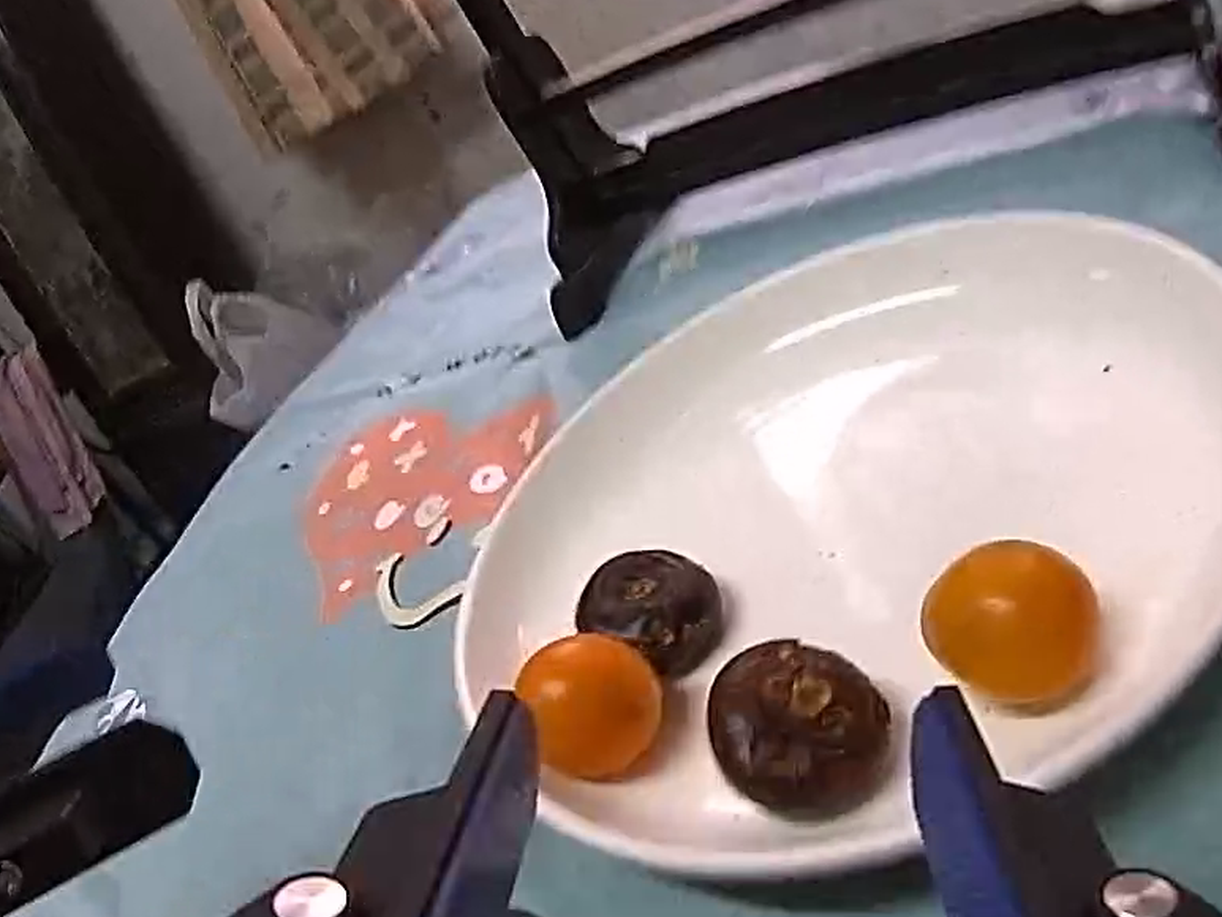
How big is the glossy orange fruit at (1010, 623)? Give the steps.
Real span ≈ 3.6 cm
Edges: (999, 701), (1022, 542)
Apparent span = √((1022 - 999)² + (701 - 542)²) = 161 px
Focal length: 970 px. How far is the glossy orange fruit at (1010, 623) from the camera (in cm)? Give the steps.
Depth = focal length · real span / apparent span = 970 · 3.6 / 161 = 21.7 cm
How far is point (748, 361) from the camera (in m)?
0.374
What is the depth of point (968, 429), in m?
0.304
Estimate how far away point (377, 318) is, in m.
0.664
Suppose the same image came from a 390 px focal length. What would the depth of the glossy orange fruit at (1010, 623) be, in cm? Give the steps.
Depth = focal length · real span / apparent span = 390 · 3.6 / 161 = 8.7 cm
